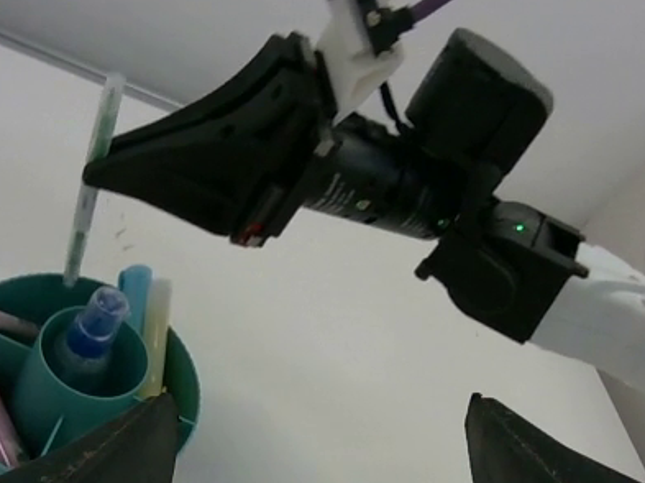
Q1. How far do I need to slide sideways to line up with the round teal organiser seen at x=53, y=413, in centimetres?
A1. 15.3 centimetres to the left, more or less.

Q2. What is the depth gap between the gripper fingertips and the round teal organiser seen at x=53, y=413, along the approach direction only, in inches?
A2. Around 4.3 inches to go.

